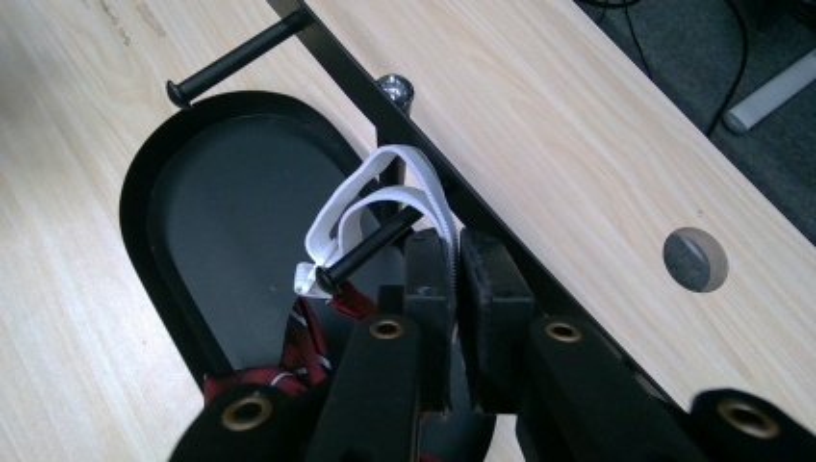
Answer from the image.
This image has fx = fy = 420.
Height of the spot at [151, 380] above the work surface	0.000 metres.
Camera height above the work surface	0.287 metres.
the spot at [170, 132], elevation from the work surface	0.020 metres.
